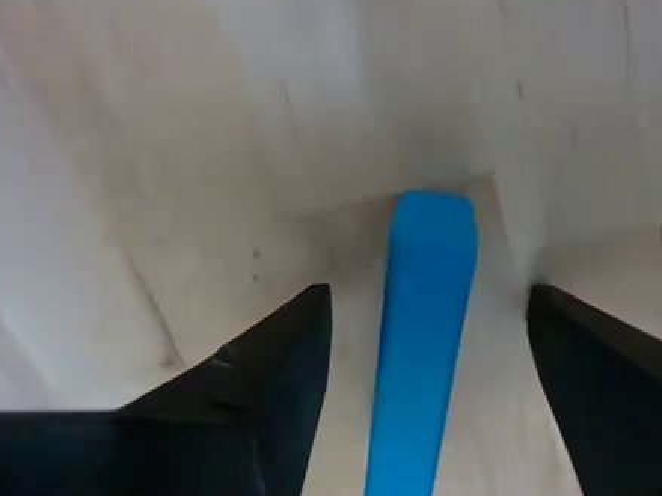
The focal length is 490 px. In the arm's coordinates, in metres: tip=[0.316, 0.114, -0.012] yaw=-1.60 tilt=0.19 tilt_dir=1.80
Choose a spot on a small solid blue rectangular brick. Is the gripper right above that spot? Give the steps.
Small solid blue rectangular brick: pixel (421, 327)
Where the gripper would land: (444, 309)
Error right in the image ≈ -0.002 m
Error up in the image ≈ 0.007 m, ignoring height (the point only appears below the landing spot because of the viewpoint)
Image right, in the arm's axes = (cos(yaw), sin(yaw)) = (cos(-1.60), sin(-1.60)) = (-0.029, -1.000)
Image up, in the arm's axes = (-sin(yaw), cos(yaw)) = (1.000, -0.029)
Move = error right * image right + error up * image up = -0.002 * (-0.029, -1.000) + 0.007 * (1.000, -0.029) = (0.007, 0.002) m
Target = tip + move = (0.316, 0.114) + (0.007, 0.002) = (0.323, 0.116) m
Length of the move = sqrt(0.007^2 + 0.002^2) = 0.007 m
Lined up (within 0.02 m)? 0.007 < 0.02, so yes
